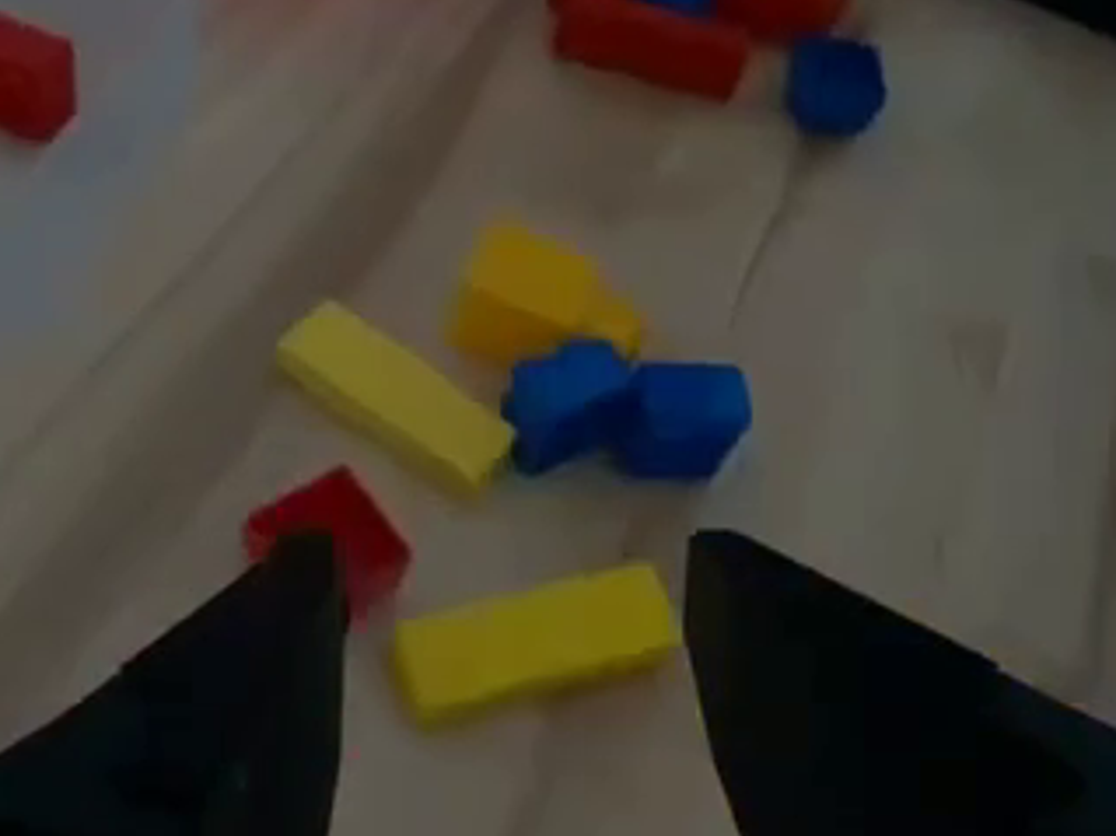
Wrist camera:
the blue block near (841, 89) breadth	3.7 centimetres
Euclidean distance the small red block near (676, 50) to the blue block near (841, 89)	6.6 centimetres
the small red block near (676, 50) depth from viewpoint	44.7 centimetres
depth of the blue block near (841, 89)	44.3 centimetres
